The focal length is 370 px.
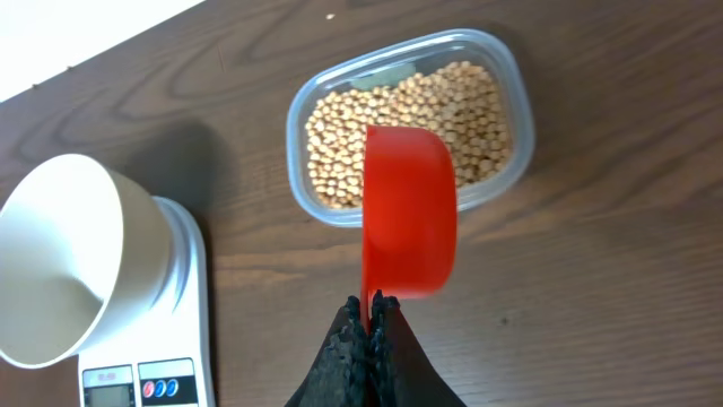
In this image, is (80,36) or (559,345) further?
(80,36)

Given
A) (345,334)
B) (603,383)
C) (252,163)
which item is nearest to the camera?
(345,334)

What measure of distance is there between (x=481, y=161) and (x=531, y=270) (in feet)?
0.294

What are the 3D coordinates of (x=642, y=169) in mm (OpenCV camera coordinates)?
(195, -23, 249)

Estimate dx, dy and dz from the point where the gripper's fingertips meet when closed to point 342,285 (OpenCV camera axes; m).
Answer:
(-0.013, 0.035, 0.212)

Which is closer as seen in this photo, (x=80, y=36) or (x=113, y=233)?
(x=113, y=233)

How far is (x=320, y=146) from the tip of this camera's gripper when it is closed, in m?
0.193

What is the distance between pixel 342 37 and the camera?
359mm

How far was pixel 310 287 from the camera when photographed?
31.6 centimetres

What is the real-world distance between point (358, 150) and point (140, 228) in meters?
0.179

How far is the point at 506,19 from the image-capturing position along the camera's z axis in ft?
1.000

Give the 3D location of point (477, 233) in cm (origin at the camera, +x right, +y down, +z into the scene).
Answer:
(9.0, 2.4, 27.8)

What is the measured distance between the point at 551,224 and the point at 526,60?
0.437 ft

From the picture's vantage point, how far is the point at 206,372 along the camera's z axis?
317 millimetres

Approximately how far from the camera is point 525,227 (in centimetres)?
26.7

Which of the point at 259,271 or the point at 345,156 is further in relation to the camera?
the point at 259,271

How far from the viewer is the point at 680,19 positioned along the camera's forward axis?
26.0cm

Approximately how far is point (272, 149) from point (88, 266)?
0.217m

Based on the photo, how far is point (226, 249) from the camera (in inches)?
13.98

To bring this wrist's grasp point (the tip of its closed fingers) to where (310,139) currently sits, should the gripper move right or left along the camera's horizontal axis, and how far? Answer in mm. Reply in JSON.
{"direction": "left", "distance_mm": 35}

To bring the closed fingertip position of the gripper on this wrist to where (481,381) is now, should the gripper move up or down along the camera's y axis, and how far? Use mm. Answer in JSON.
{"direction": "down", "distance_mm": 91}

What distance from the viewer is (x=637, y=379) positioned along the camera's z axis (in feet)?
0.742

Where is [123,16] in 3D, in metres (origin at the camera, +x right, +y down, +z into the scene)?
(-0.287, -0.227, 0.444)

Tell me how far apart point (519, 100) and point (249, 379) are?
30.5 centimetres

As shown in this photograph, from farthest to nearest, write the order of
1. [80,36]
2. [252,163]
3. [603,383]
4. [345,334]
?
[80,36] > [252,163] > [603,383] > [345,334]

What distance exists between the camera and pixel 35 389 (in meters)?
0.407

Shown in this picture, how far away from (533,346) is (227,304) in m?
0.259
